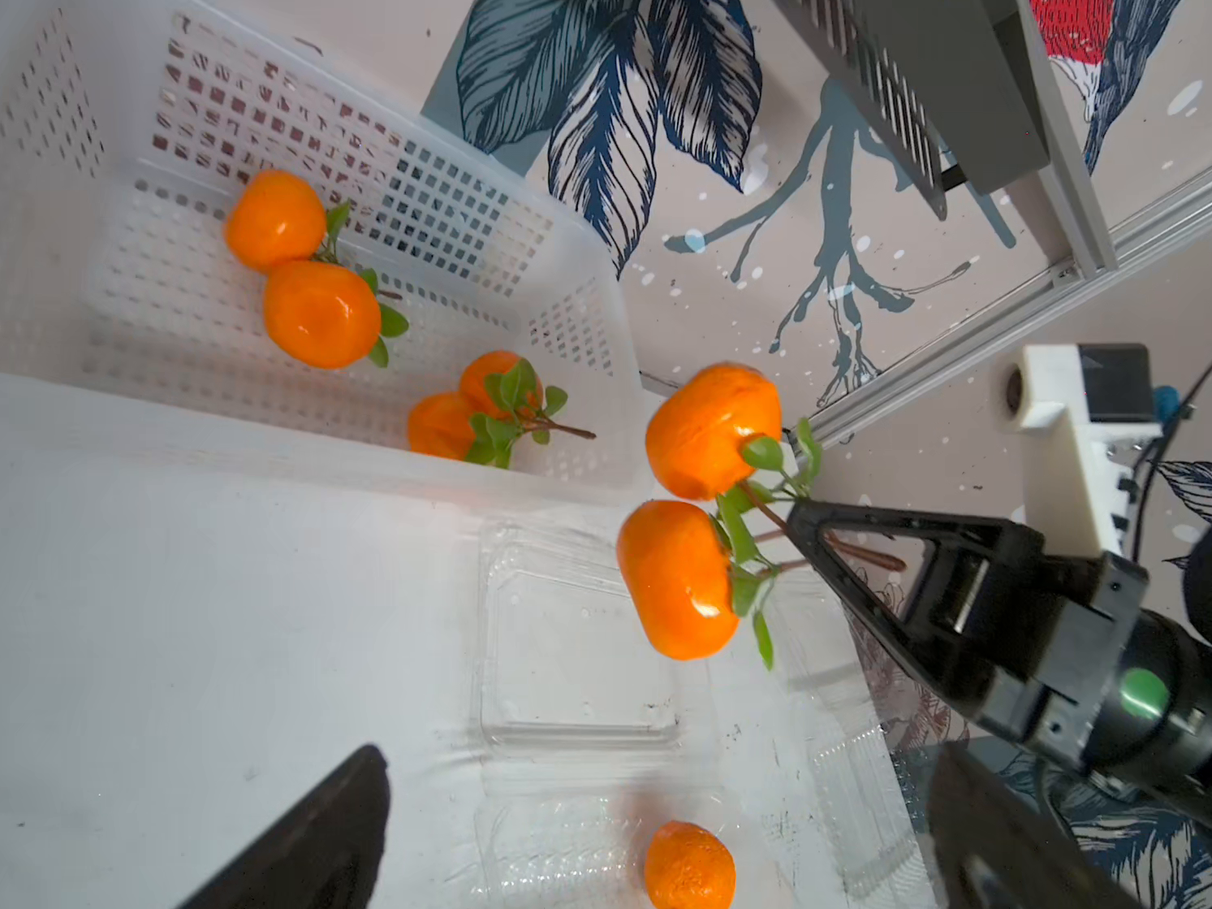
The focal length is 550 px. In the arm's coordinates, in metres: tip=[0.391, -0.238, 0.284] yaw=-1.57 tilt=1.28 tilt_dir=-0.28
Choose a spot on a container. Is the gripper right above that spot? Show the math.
Container: at (76, 278)
Where the gripper would land: (249, 879)
Gap right in the picture: about -0.186 m
Gap up in the picture: about 0.231 m
Picture right, in the arm's axes = (cos(yaw), sin(yaw)) = (cos(-1.57), sin(-1.57)) = (0.001, -1.000)
Picture up, in the arm's axes = (-sin(yaw), cos(yaw)) = (1.000, 0.001)
Move = gap right * picture right + gap up * picture up = -0.186 * (0.001, -1.000) + 0.231 * (1.000, 0.001) = (0.231, 0.186) m
Target = tip + move = (0.391, -0.238) + (0.231, 0.186) = (0.622, -0.052) m
Distance to move = sqrt(0.231^2 + 0.186^2) = 0.297 m
Lined up (within 0.02 m)? 0.297 >= 0.02, so no
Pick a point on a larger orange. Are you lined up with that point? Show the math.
Larger orange: at (726, 406)
Where the gripper would land: (249, 879)
Gap right in the picture: about 0.060 m
Gap up in the picture: about 0.140 m
Picture right, in the arm's axes = (cos(yaw), sin(yaw)) = (cos(-1.57), sin(-1.57)) = (0.001, -1.000)
Picture up, in the arm's axes = (-sin(yaw), cos(yaw)) = (1.000, 0.001)
Move = gap right * picture right + gap up * picture up = 0.060 * (0.001, -1.000) + 0.140 * (1.000, 0.001) = (0.140, -0.060) m
Target = tip + move = (0.391, -0.238) + (0.140, -0.060) = (0.531, -0.298) m
Distance to move = sqrt(0.140^2 + (-0.060)^2) = 0.152 m
Lined up (within 0.02 m)? 0.152 >= 0.02, so no
